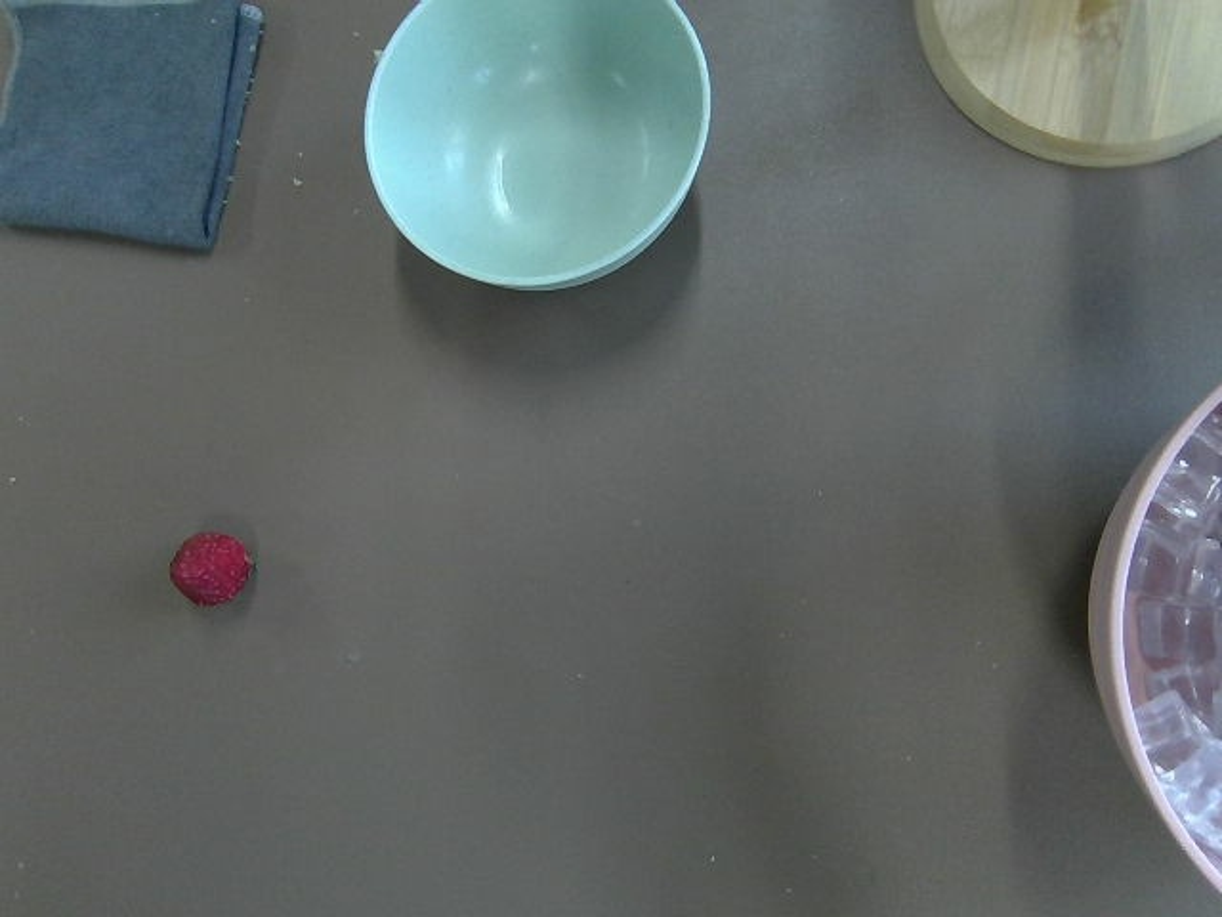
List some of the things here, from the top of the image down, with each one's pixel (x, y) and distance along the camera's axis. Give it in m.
1. round wooden board: [1083, 83]; 0.350 m
2. dark blue cloth: [121, 117]; 0.417 m
3. light blue bowl: [518, 144]; 0.384 m
4. clear ice cube: [1159, 554]; 0.308 m
5. red raspberry: [209, 568]; 0.368 m
6. clear ice cube: [1169, 631]; 0.314 m
7. pink bowl: [1119, 669]; 0.246 m
8. clear ice cube: [1169, 732]; 0.284 m

